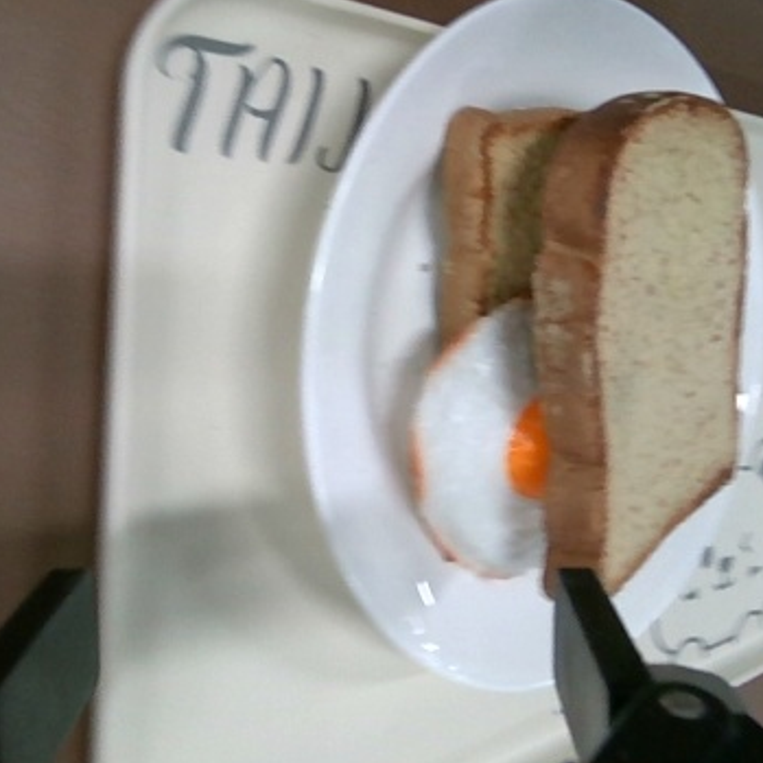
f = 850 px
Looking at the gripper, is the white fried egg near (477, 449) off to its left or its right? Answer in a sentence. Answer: Measured against the claw, the white fried egg near (477, 449) lies right.
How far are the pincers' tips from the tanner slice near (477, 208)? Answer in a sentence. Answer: The separation between the fingertips and the tanner slice near (477, 208) measures 4.7 in.
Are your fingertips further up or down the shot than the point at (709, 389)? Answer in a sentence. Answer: In the shot, the fingertips appear further down.
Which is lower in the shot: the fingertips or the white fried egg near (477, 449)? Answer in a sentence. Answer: The fingertips are lower in the shot.
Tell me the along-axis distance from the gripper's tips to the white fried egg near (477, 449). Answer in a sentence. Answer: In the gripper's forward direction, the gap from the tips to the white fried egg near (477, 449) measures 3.4 in.
